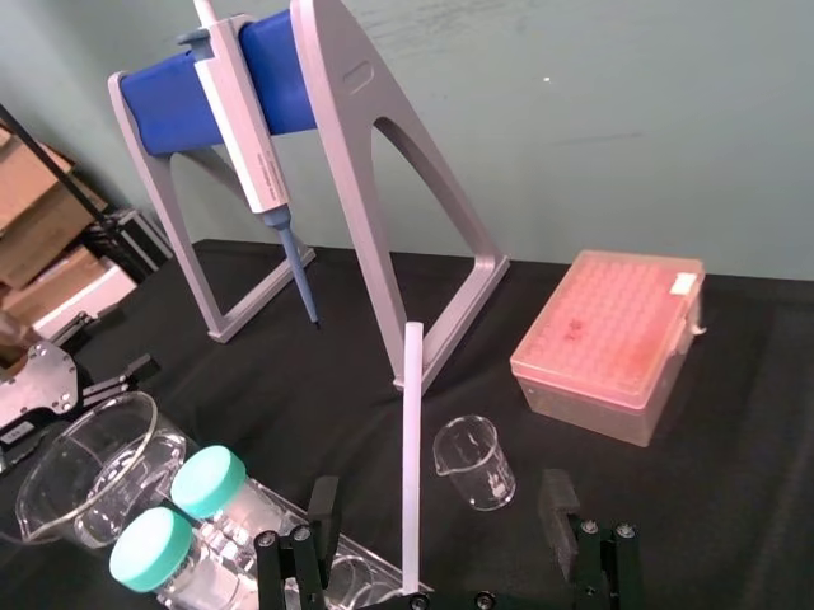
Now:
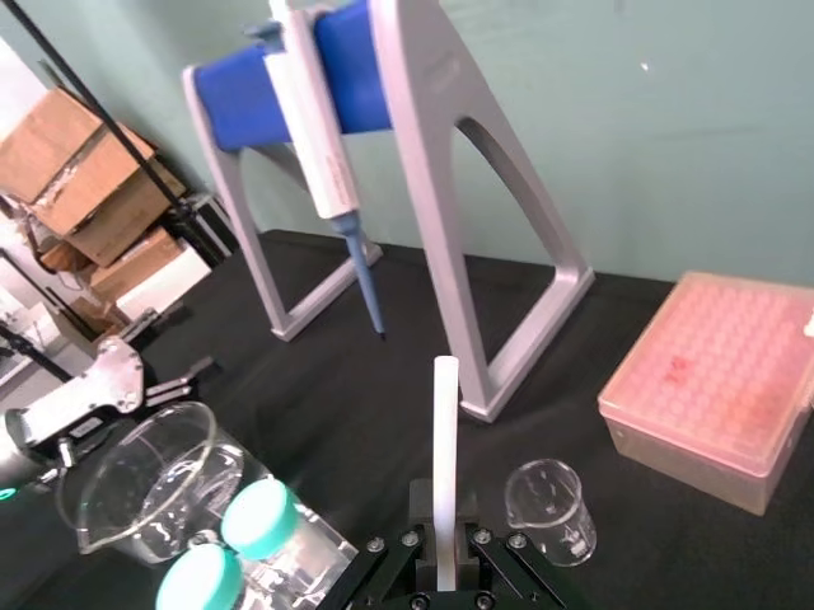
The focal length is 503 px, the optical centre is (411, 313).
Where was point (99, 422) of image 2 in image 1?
[31, 427]
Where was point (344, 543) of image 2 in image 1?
[289, 511]
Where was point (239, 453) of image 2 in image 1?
[182, 441]
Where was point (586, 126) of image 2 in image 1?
[500, 134]
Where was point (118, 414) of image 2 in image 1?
[53, 417]
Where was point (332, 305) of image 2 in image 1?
[268, 306]
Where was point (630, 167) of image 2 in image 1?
[541, 170]
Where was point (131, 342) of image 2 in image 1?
[63, 346]
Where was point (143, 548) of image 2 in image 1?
[86, 535]
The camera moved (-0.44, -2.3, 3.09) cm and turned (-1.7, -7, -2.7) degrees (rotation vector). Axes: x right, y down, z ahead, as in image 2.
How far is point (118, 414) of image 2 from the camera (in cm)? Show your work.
Same point in image 1: (53, 417)
Lens distortion: small
With the camera's turn undone = (53, 417) rotated by (1.7, 7, 2.7) degrees = (136, 380)
Disparity in y = 380 - 414 = -34 px
Pixels from centre = 380 - 313 = 67 px
Depth = (focal length × move down - pixels from centre × move ahead) / disparity = (503 × (-2.3) - 67 × 3.09) / (-34) = (-1156.9 - 207.03) / (-34) = -1363.93 / (-34) = 40.1 cm
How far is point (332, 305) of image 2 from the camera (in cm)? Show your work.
Same point in image 1: (268, 306)
Lens distortion: small
With the camera's turn undone = (268, 306) rotated by (1.7, 7, 2.7) degrees = (333, 286)
Disparity in y = 286 - 305 = -19 px
Pixels from centre = 286 - 313 = -27 px
Depth = (focal length × move down - pixels from centre × move ahead) / disparity = (503 × (-2.3) - (-27) × 3.09) / (-19) = (-1156.9 - (-83.43)) / (-19) = -1073.47 / (-19) = 56.5 cm
